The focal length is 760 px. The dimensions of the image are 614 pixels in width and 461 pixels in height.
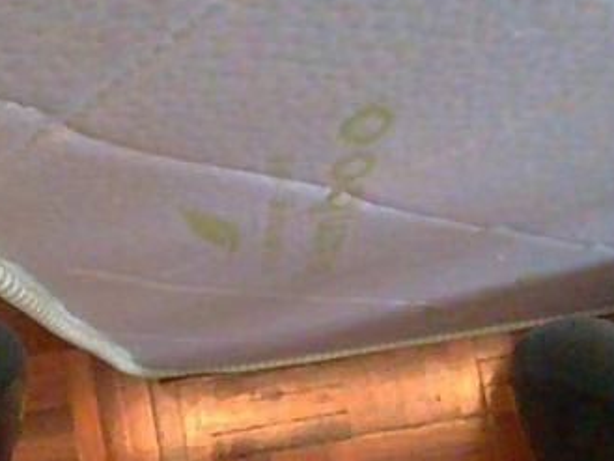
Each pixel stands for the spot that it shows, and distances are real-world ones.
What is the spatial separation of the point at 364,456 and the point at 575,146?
1.498ft

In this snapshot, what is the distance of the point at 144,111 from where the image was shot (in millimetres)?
184

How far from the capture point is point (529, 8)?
0.573ft

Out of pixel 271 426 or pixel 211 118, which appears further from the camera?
pixel 271 426

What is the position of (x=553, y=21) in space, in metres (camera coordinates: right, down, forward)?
(0.054, -0.046, 0.182)

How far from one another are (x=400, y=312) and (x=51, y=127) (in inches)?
14.60

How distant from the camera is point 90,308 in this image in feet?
1.17

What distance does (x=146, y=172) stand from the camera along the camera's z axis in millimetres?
218

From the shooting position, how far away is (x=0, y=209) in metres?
0.22

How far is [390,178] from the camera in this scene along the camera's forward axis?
10.08 inches

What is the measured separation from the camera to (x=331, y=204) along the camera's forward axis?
0.888 feet

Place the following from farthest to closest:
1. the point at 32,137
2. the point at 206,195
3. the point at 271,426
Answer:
the point at 271,426, the point at 206,195, the point at 32,137

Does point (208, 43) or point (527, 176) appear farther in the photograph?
point (527, 176)

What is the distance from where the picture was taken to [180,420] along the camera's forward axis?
653 mm

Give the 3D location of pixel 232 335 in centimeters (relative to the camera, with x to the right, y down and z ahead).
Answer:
(-5.2, 7.1, 50.4)

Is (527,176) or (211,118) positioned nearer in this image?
(211,118)

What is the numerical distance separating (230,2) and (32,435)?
1.934ft

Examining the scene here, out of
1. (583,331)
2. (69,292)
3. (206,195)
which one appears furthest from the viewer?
(69,292)

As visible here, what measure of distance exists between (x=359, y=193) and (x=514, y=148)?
0.168 ft

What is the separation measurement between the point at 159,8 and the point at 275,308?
0.30 m

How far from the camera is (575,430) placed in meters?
0.09

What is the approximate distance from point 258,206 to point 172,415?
1.461ft

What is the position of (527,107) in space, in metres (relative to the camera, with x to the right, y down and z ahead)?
(0.061, -0.034, 0.224)
